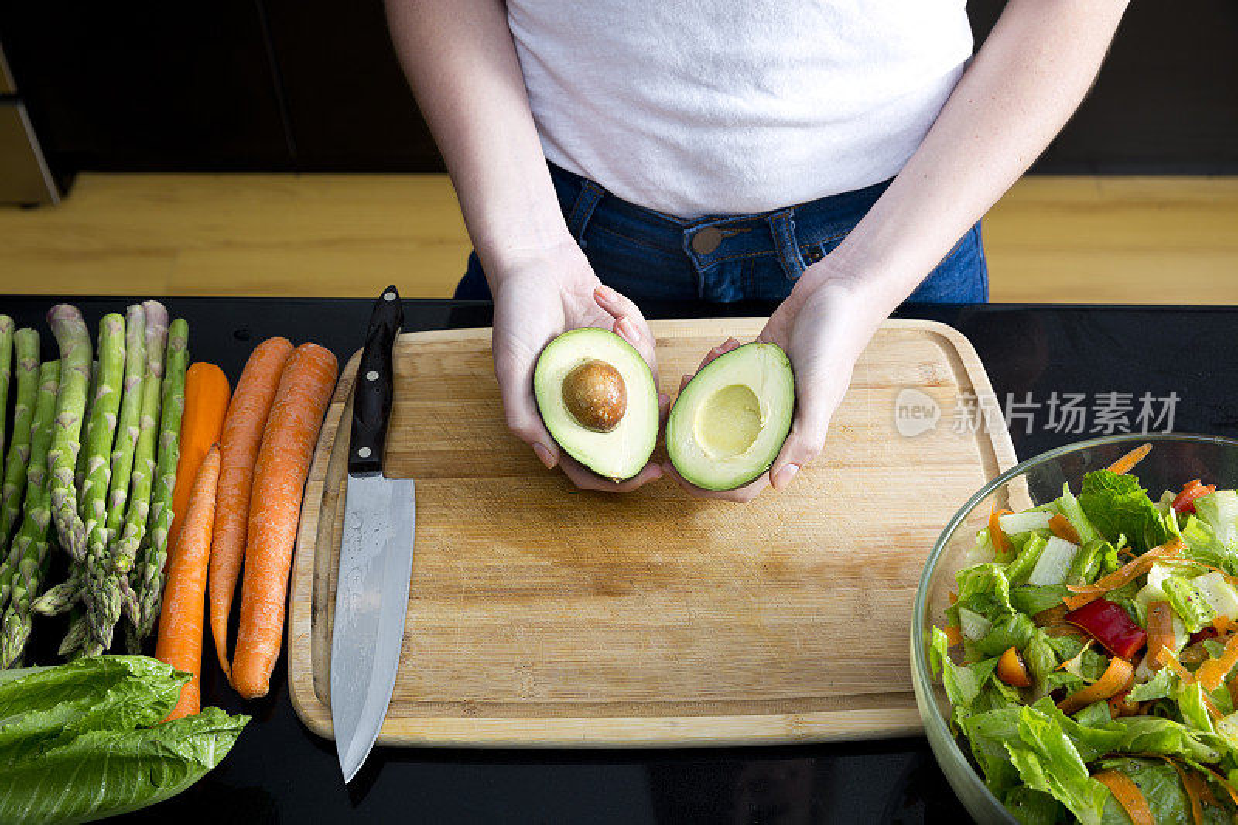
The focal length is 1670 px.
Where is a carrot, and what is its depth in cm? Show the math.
Pixel: (279, 511)
Endpoints: (245, 697), (310, 344)
Size in the image = sqrt((310 - 245)^2 + (697 - 344)^2) = 359 px
True size: about 22.0 cm
Distance from the camera = focal length * true size / size in the image = 1670 * 22.0 / 359 = 102.3 cm
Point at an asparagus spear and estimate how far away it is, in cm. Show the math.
Pixel: (132, 474)
Endpoints: (104, 647), (157, 304)
Size in the image = sqrt((157 - 104)^2 + (647 - 304)^2) = 347 px
True size: about 21.7 cm
Distance from the camera = focal length * true size / size in the image = 1670 * 21.7 / 347 = 104.4 cm
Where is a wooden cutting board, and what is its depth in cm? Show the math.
Pixel: (649, 567)
Endpoints: (296, 598), (1014, 462)
Size in the image = sqrt((1014 - 296)^2 + (598 - 462)^2) = 731 px
True size: about 43.7 cm
Distance from the camera = focal length * true size / size in the image = 1670 * 43.7 / 731 = 99.8 cm
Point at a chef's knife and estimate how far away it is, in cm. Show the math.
Pixel: (369, 556)
Endpoints: (350, 779), (392, 287)
Size in the image = sqrt((392 - 350)^2 + (779 - 287)^2) = 494 px
True size: about 29.5 cm
Distance from the camera = focal length * true size / size in the image = 1670 * 29.5 / 494 = 99.7 cm
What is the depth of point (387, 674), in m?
0.953
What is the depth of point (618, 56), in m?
1.057
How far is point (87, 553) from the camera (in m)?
0.985
